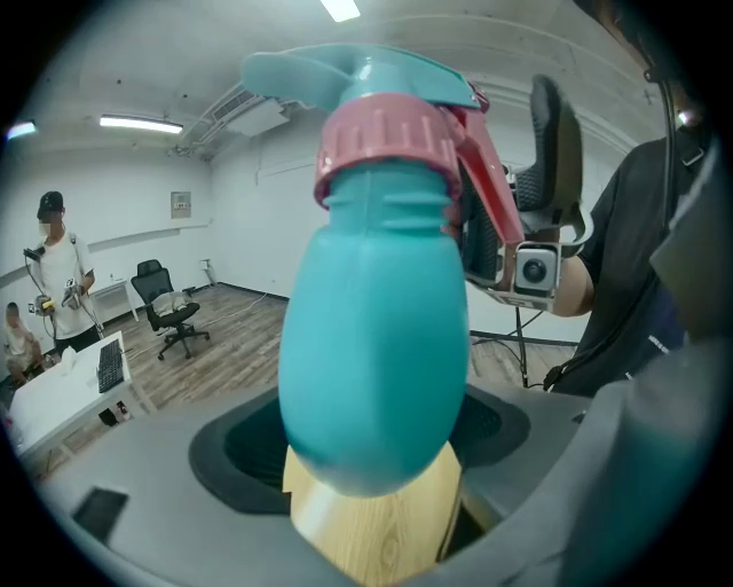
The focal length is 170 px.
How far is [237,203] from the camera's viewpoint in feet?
9.229

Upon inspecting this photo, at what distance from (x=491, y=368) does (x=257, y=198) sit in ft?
14.230

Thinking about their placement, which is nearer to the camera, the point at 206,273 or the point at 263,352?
the point at 263,352

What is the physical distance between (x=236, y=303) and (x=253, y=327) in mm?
1157

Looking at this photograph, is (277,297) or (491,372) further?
(277,297)

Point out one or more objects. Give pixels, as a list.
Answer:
- pink collar [384, 143]
- spray bottle [372, 357]

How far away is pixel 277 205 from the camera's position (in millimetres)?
2537

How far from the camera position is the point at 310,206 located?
93.24 inches

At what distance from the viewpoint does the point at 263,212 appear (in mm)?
2664

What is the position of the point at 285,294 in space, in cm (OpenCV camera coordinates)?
(-147.9, 9.7, 303.0)

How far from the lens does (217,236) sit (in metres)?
3.294

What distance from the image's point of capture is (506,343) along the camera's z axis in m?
1.958

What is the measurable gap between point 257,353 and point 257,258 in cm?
207.4

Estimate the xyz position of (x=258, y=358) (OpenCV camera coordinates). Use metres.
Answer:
(-1.154, 0.749, 1.610)

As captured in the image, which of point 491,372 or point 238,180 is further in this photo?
point 238,180

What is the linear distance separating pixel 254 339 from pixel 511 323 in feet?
11.252

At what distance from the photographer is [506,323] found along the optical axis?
1992 millimetres

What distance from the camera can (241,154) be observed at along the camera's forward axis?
2468 mm
